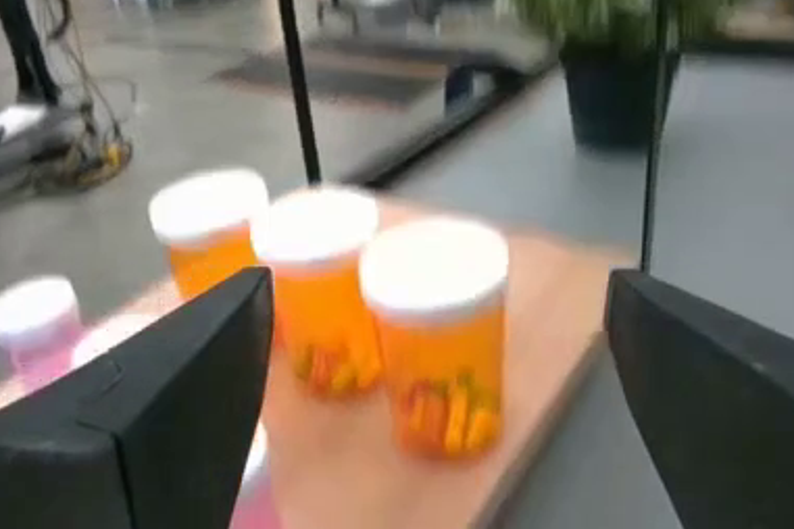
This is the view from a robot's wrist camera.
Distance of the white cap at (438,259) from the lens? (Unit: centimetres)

Roughly 20.4 cm from the viewpoint.

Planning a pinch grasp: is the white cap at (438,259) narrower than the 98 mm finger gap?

yes

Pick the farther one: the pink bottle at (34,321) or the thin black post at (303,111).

The thin black post, it's more distant.

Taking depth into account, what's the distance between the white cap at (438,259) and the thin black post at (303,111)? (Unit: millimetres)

Just about 215 mm.

